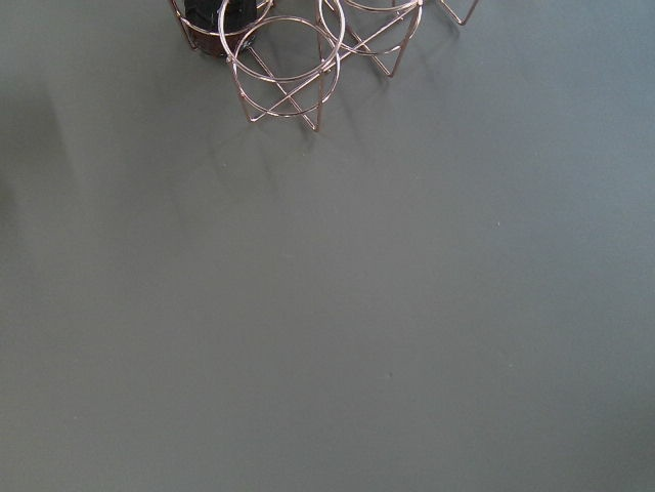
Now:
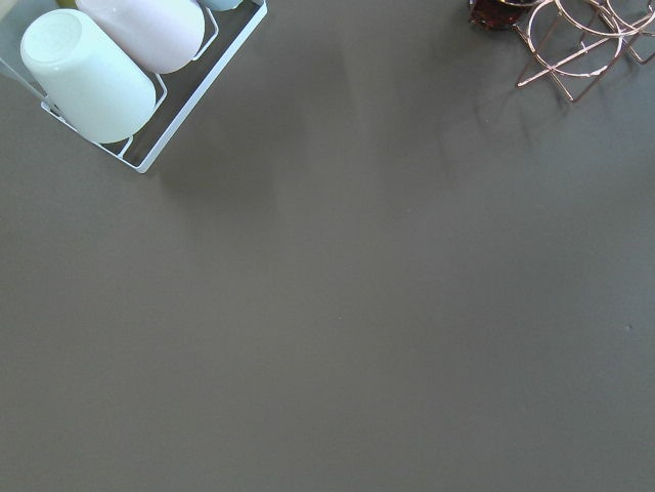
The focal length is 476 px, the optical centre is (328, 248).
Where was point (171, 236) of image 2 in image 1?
out of view
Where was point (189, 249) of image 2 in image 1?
out of view
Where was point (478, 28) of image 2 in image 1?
[206, 55]
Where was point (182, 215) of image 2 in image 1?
out of view
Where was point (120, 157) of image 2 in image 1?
out of view
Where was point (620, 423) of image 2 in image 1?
[386, 479]
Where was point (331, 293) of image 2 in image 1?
[64, 390]
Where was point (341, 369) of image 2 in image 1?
[84, 474]
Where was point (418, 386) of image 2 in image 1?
[170, 478]
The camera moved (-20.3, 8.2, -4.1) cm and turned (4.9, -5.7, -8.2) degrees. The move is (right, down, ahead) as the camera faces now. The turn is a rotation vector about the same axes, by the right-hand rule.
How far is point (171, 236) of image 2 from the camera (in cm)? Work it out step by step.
Same point in image 1: out of view, so can't triangulate
Depth by eye ~ 47.1 cm
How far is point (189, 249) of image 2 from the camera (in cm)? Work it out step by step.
Same point in image 1: out of view, so can't triangulate
Depth by eye ~ 46.7 cm
